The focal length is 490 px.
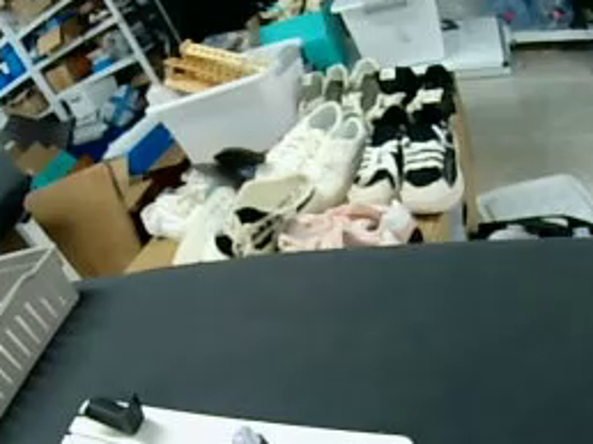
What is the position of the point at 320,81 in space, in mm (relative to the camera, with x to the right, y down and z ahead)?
(66, -380, 1267)

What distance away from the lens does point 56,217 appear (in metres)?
1.66

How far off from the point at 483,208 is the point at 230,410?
141.2 cm

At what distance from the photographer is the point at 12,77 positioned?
3816 mm

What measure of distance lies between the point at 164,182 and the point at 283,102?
99.3 cm

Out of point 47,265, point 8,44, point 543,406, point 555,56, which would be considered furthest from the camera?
point 8,44

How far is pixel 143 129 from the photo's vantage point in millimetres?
2339

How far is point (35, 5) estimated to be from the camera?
10.666 ft

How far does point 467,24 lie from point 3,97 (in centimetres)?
420.3

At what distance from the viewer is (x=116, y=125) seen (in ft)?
11.04

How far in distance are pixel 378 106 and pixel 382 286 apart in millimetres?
836

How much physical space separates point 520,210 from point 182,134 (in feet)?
3.52

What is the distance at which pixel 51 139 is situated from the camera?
3.69 metres

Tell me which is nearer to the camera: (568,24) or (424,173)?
(424,173)

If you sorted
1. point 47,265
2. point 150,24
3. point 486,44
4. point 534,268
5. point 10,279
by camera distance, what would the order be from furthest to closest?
point 150,24, point 486,44, point 10,279, point 47,265, point 534,268

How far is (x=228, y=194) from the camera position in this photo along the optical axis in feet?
3.46

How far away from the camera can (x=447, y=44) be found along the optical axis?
1425 mm

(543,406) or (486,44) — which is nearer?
(543,406)

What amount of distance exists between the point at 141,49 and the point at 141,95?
1.184ft

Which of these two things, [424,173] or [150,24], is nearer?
[424,173]

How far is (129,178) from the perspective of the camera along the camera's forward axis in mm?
2092

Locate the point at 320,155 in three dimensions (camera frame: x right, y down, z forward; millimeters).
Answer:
(50, -139, 998)

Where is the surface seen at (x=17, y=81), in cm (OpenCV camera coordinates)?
(-241.5, -140.1, 372.8)
